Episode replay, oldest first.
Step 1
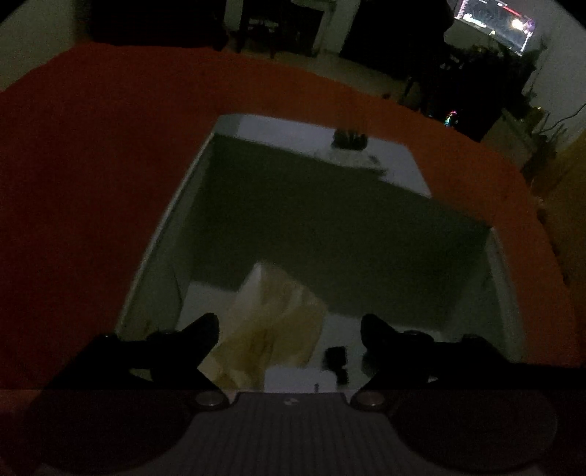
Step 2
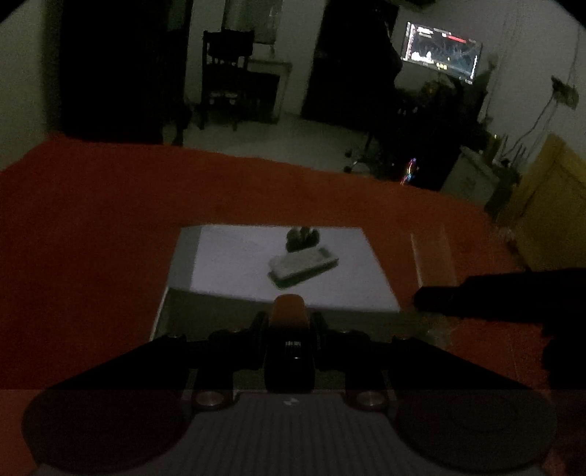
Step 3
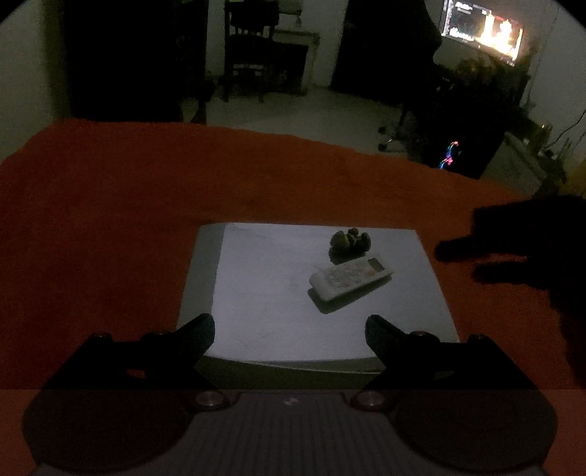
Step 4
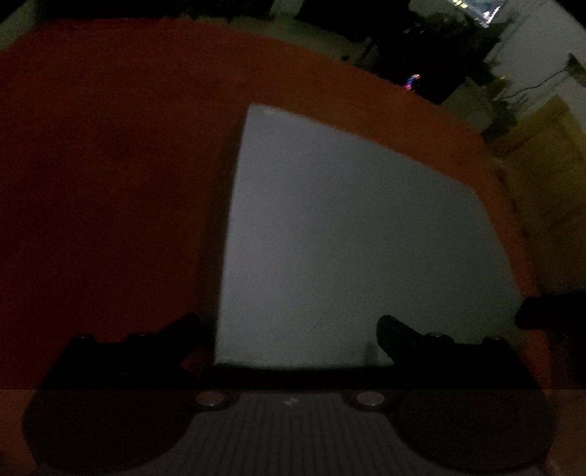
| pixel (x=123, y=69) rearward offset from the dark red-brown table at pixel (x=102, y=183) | 4.2 inches |
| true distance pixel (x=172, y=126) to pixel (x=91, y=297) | 11.6 inches |
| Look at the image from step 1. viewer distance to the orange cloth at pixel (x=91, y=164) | 13.0 inches |
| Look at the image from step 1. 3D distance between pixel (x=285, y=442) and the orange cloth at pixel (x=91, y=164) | 17.9 inches |
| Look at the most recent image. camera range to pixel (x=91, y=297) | 9.7 inches |
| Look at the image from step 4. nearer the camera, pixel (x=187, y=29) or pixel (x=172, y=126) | Pixel (x=172, y=126) |
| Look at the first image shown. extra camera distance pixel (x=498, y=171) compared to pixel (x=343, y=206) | 16.1 inches |
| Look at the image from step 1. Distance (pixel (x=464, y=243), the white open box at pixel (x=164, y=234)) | 13.2 inches |
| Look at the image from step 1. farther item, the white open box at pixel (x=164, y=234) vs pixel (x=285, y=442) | The white open box at pixel (x=164, y=234) |
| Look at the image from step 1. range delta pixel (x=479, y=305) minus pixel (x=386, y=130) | -11.9 inches |
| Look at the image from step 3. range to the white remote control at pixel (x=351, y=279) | 15.0 inches |
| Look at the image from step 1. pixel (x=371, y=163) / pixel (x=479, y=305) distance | 11.2 inches |
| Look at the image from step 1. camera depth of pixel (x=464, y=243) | 11.9 inches |
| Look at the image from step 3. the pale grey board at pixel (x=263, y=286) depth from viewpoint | 15.1 inches |
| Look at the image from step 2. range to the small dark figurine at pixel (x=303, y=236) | 20.7 inches |
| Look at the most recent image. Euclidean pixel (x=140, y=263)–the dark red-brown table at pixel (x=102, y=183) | 5.5 inches |
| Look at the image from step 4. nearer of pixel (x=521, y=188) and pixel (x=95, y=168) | Pixel (x=95, y=168) |
